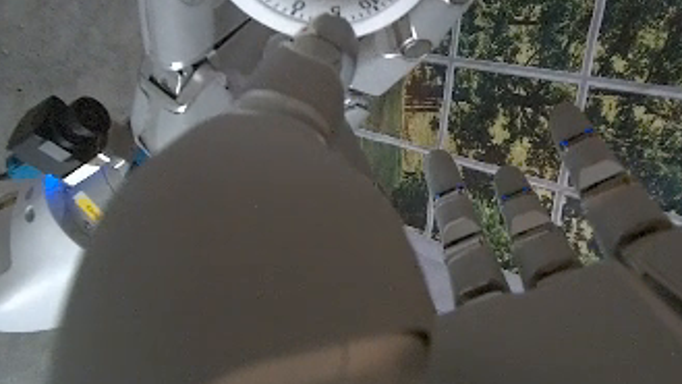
Input: The surface at <604, 374> from the surface at <413, 84>, distance?
A) 2307 millimeters B) 691 millimeters C) 1263 millimeters
Output: B) 691 millimeters
Input: Let me know the depth of the surface at <649, 289>.
A) 97 millimeters B) 61 millimeters
Output: B) 61 millimeters
Input: Depth of the surface at <598, 368> from the viewer?
A) 33 millimeters B) 55 millimeters
Output: B) 55 millimeters
Input: does the surface at <413, 84> sit closer to the lens than the surface at <125, 279> does
A) No B) Yes
Output: A) No
Input: Depth estimate for the surface at <488, 42>, please.
A) 616 millimeters B) 295 millimeters
Output: A) 616 millimeters
Input: Judge whether the surface at <556, 349> lies more than 100 millimeters away from the camera.
A) Yes B) No
Output: B) No
